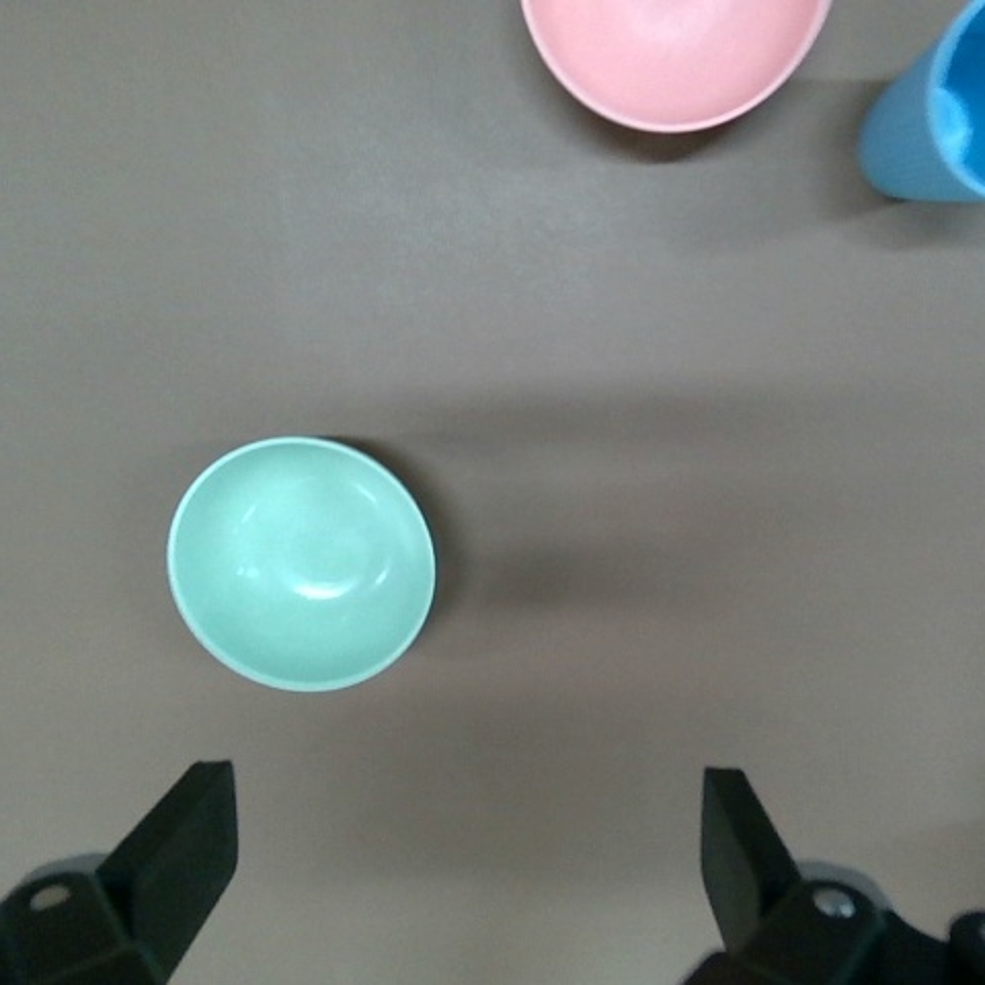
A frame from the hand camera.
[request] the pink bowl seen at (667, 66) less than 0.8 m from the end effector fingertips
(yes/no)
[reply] Yes.
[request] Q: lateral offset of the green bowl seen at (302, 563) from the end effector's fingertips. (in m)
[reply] Left 0.115 m.
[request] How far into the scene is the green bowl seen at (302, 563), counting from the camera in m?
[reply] About 0.451 m.
